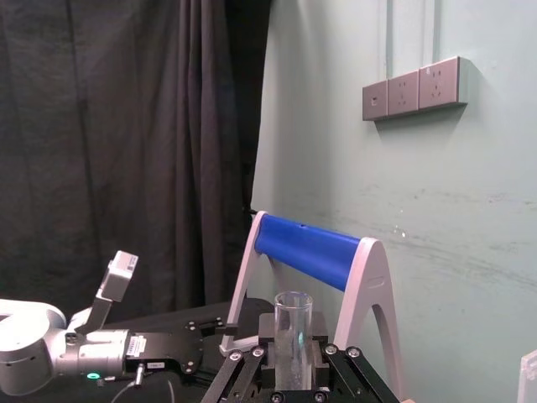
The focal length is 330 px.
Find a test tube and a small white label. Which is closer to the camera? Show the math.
Test tube: at (295, 352), depth ≈ 14.6 cm
Small white label: at (137, 344), depth ≈ 43.0 cm
Comparison: 14.6 < 43.0
Closer: test tube
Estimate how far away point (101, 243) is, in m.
1.17
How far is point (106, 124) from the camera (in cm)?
114.5
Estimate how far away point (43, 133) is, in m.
1.09
